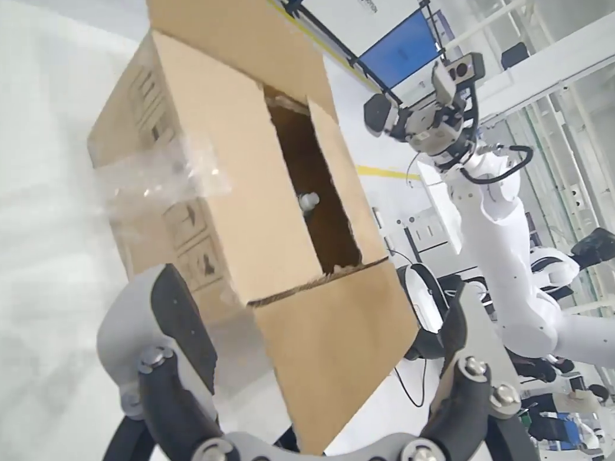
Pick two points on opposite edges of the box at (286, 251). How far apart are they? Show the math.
True size ~ 39.5 cm
Endpoints: (118, 82), (396, 362)
Size in the image = sqrt((396 - 118)**2 + (362 - 82)**2) = 395 px
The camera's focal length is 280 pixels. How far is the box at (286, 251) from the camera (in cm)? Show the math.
Depth = focal length * true size / size in the image = 280 * 39.5 / 395 = 28.0 cm
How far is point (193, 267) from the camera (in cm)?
22.4
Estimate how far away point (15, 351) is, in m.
0.20
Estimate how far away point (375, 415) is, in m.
1.62
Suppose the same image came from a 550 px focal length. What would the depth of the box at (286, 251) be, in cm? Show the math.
Depth = focal length * true size / size in the image = 550 * 39.5 / 395 = 55.0 cm
